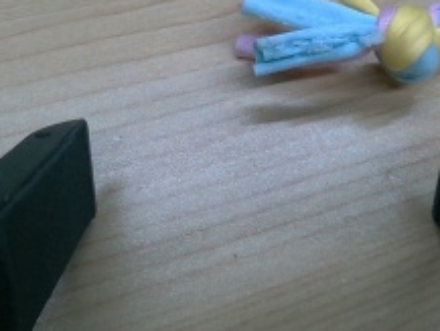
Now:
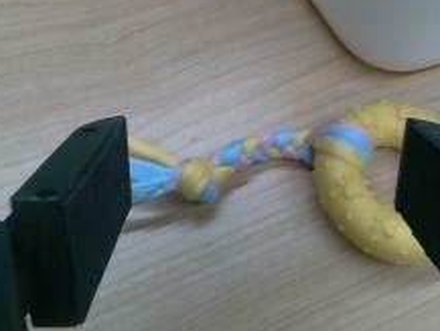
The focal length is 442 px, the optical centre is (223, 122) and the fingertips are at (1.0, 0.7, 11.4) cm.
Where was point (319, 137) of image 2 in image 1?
out of view
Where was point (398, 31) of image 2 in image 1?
out of view
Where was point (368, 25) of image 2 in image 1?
out of view
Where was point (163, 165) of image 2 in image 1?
[356, 9]
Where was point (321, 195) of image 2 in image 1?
out of view
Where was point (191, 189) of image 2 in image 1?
[403, 51]
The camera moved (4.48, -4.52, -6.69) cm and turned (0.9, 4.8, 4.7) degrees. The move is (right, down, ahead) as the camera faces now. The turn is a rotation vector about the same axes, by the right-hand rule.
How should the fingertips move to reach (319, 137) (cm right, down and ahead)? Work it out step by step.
Same point in image 1: out of view, so can't triangulate
Depth by eye ≈ 18.6 cm
Right of the camera = (x - centre x) × depth / focal length = (319 - 223) × 18.6 / 442 = 4.0 cm
Down from the camera = (y - centre y) × depth / focal length = (137 - 122) × 18.6 / 442 = 0.6 cm
From the fingertips = (right, down, depth) - fingertips = (4.0, 0.6, 18.6) - (1.0, 0.7, 11.4) = (3.0, -0.1, 7.2) cm
Is that point where the fingertips would close? no
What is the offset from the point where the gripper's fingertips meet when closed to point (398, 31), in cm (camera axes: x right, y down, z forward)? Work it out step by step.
Same point in image 1: out of view, so can't triangulate
Depth by eye ≈ 19.7 cm
Right of the camera = (x - centre x) × depth / focal length = (398 - 223) × 19.7 / 442 = 7.8 cm
Down from the camera = (y - centre y) × depth / focal length = (31 - 122) × 19.7 / 442 = -4.1 cm
From the fingertips = (right, down, depth) - fingertips = (7.8, -4.1, 19.7) - (1.0, 0.7, 11.4) = (6.8, -4.8, 8.3) cm
Is that point where the fingertips would close? no
